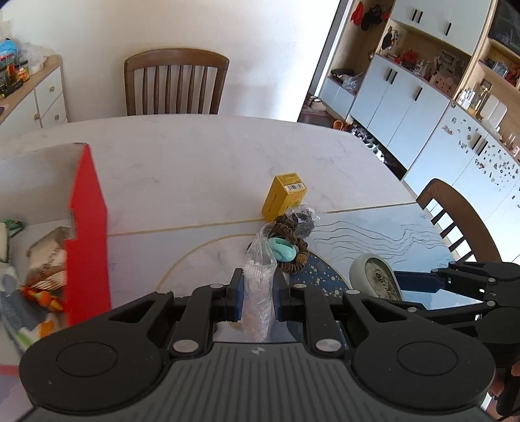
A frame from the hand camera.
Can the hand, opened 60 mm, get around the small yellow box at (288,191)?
yes
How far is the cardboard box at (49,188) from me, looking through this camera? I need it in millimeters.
Close to 207 mm.
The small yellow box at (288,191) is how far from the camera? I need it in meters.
Somewhere near 0.277 m.
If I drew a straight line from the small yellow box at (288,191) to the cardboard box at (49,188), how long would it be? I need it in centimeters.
About 28.8 cm apart.
